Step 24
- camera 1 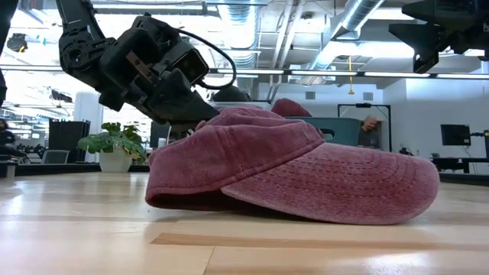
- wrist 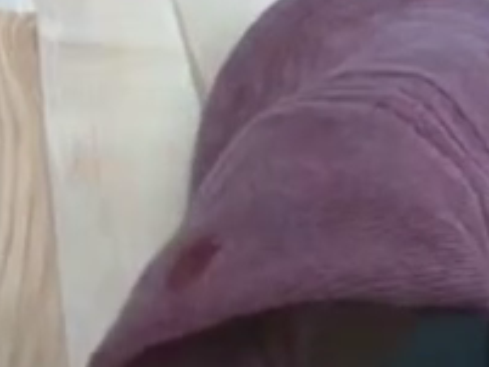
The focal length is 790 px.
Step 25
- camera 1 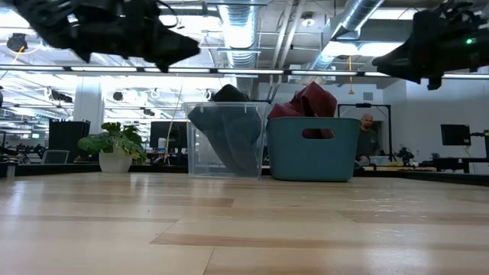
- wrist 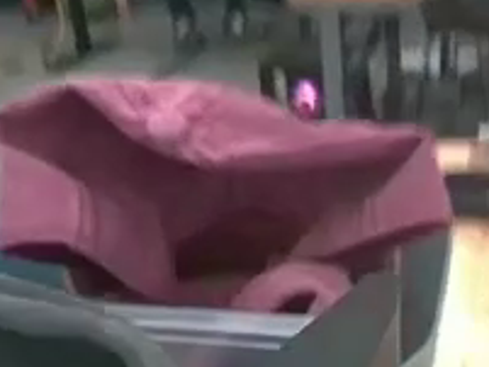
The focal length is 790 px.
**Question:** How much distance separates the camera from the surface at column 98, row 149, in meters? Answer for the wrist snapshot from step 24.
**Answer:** About 0.226 m

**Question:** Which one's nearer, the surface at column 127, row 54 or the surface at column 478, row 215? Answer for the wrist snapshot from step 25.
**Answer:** The surface at column 478, row 215

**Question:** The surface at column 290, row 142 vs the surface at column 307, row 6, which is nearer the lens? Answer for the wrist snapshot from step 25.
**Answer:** The surface at column 290, row 142

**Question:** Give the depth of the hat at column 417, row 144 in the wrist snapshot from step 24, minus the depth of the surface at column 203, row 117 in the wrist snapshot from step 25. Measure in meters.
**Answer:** -0.254 m

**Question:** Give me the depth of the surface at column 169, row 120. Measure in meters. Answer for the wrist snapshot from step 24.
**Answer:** About 0.240 m

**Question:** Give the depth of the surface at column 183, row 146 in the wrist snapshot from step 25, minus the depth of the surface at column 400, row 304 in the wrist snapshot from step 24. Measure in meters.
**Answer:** 0.256 m

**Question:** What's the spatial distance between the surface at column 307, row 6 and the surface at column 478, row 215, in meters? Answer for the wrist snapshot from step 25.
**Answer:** About 1.298 m

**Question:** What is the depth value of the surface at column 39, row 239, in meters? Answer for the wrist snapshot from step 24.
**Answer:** About 0.201 m

